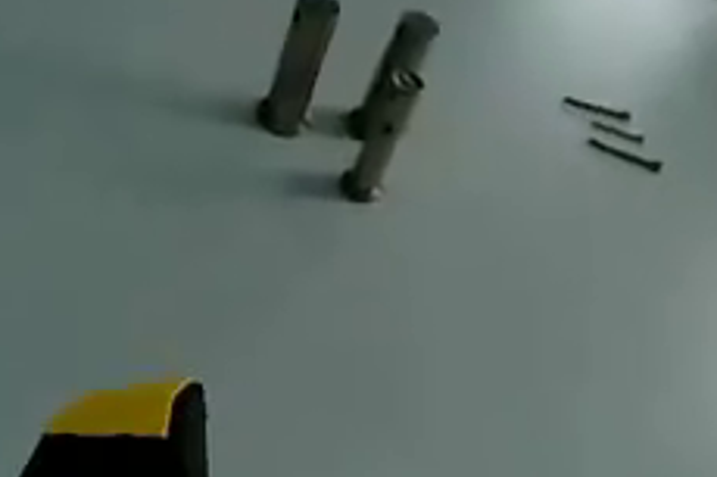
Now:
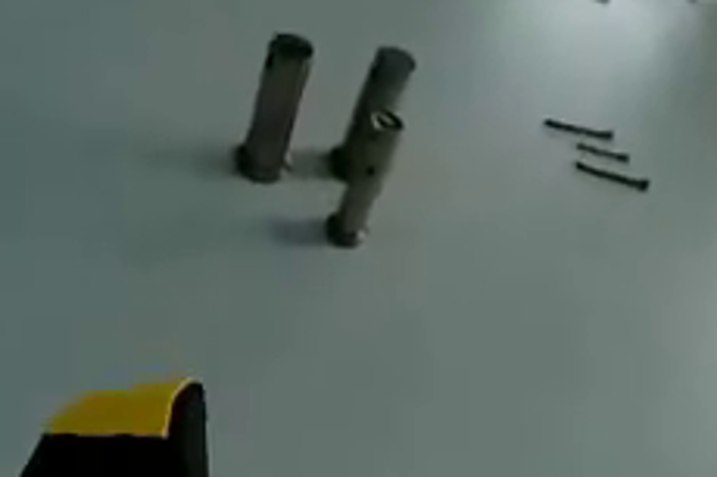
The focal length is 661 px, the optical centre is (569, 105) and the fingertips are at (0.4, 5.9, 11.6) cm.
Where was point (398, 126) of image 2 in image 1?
[418, 86]
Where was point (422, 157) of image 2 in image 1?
[439, 124]
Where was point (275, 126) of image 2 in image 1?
[298, 80]
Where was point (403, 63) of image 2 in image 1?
[427, 28]
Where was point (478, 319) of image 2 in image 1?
[485, 284]
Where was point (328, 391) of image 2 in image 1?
[333, 344]
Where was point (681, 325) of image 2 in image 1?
[686, 308]
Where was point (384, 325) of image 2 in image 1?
[391, 286]
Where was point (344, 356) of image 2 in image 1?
[350, 311]
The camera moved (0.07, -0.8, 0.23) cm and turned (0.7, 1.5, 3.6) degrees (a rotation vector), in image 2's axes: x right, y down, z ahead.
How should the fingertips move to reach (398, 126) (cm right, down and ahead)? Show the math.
Match in image 1: (418, 86)
Lens distortion: small
With the camera's turn undone = (418, 86) rotated by (-0.7, -1.5, -3.6) degrees = (399, 104)
Disparity in y = 104 − 126 = -22 px
Pixels from centre = 104 − 105 = -1 px
Depth = (focal length × move down − pixels from centre × move ahead) / disparity = (661 × (-0.8) − (-1) × 0.23) / (-22) = (-528.8 − (-0.23)) / (-22) = -528.57 / (-22) = 24.0 cm
Right of the camera ≈ -6.4 cm
Down from the camera ≈ 0.8 cm
From the fingertips = (right, down, depth) − fingertips = (-6.4, 0.8, 24.0) − (0.4, 5.9, 11.6) = (-6.8, -5.1, 12.4) cm
Between the fingers? no
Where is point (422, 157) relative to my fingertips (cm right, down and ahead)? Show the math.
Match in image 1: (439, 124)
Lens distortion: small
With the camera's turn undone = (439, 124) rotated by (-0.7, -1.5, -3.6) degrees = (423, 141)
Disparity in y = 141 − 157 = -16 px
Pixels from centre = 141 − 105 = 36 px
Depth = (focal length × move down − pixels from centre × move ahead) / disparity = (661 × (-0.8) − 36 × 0.23) / (-16) = (-528.8 − 8.28) / (-16) = -537.08 / (-16) = 33.6 cm
Right of the camera = (x − centre x) × depth / focal length = (422 − 569) × 33.6 / 661 = -7.5 cm
Down from the camera = (y − centre y) × depth / focal length = (157 − 105) × 33.6 / 661 = 2.6 cm
From the fingertips = (right, down, depth) − fingertips = (-7.5, 2.6, 33.6) − (0.4, 5.9, 11.6) = (-7.9, -3.3, 22.0) cm
Between the fingers? no
